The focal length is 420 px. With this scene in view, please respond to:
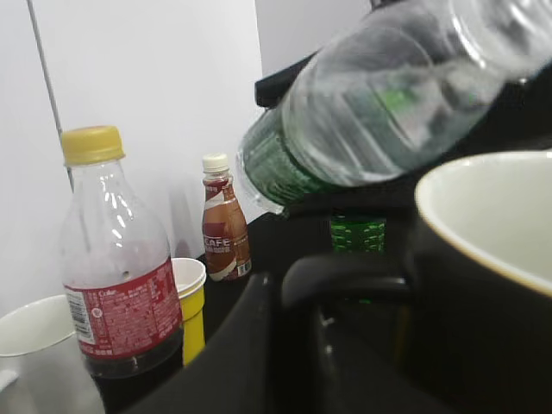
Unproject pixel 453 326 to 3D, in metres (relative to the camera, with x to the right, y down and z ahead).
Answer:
(0.037, 0.028, 0.090)

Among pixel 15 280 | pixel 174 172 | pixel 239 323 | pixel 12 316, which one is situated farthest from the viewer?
pixel 174 172

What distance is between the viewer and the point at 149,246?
0.805 ft

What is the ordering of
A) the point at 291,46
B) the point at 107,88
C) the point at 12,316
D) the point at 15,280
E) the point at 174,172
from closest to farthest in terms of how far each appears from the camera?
the point at 12,316 → the point at 15,280 → the point at 107,88 → the point at 174,172 → the point at 291,46

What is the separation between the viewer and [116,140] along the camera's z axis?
240mm

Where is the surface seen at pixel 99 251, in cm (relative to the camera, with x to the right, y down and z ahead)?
(-9.6, 3.2, 23.3)

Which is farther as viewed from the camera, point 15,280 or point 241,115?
point 241,115

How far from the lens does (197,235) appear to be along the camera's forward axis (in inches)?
24.77

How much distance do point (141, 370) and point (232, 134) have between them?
0.490 meters

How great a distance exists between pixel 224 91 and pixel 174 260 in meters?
0.332

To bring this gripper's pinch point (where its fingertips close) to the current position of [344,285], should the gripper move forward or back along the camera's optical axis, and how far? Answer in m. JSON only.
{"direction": "back", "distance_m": 0.026}

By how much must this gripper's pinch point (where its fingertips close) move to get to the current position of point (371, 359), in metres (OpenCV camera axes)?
(0.015, -0.001, -0.042)

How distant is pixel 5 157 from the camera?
0.392 metres

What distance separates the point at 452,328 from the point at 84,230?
205 millimetres

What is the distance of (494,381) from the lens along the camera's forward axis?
87 millimetres

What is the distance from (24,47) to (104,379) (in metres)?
0.321

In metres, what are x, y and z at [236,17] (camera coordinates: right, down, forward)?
(-0.063, -0.281, 0.685)

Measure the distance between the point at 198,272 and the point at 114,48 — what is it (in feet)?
0.916

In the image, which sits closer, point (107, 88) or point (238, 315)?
point (238, 315)

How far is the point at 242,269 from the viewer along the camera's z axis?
1.756ft

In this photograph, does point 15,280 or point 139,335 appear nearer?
point 139,335

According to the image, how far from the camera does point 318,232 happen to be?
2.170ft

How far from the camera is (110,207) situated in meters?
0.240

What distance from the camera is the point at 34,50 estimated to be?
41.0 cm

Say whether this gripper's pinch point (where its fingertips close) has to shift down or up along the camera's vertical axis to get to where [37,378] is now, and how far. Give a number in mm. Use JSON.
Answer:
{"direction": "down", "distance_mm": 100}

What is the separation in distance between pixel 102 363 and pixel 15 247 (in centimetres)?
22.5

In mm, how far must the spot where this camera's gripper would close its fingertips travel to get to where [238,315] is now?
26
